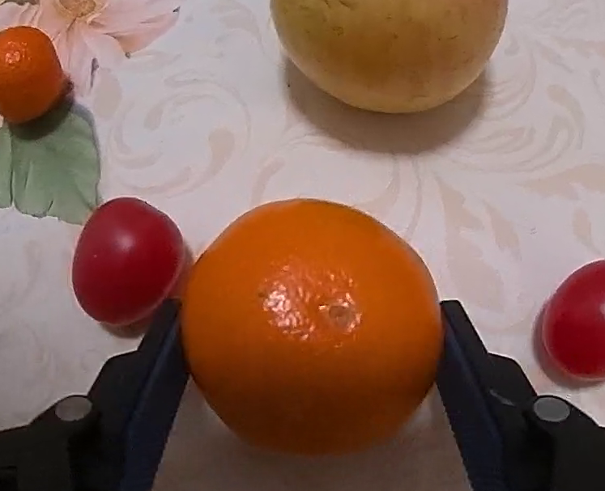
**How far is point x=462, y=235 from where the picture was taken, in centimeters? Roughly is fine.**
14 cm

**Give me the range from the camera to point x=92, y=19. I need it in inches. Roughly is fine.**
7 in

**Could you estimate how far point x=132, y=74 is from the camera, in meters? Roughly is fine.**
0.17 m

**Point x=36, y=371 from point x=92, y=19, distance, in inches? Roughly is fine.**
6 in

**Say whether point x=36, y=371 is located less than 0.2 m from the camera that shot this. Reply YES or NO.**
YES

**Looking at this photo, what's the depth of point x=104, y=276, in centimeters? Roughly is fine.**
12 cm

